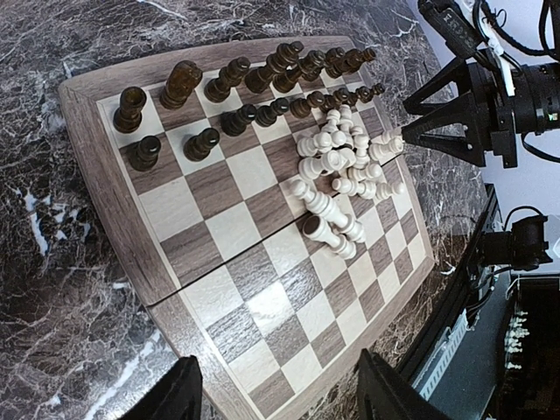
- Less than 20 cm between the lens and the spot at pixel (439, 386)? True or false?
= False
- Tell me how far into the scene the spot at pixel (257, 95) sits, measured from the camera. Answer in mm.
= 210
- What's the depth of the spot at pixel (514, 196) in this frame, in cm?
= 56.9
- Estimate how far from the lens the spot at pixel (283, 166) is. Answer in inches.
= 8.4
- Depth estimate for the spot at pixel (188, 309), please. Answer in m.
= 0.166
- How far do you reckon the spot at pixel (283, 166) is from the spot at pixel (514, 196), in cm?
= 68.2
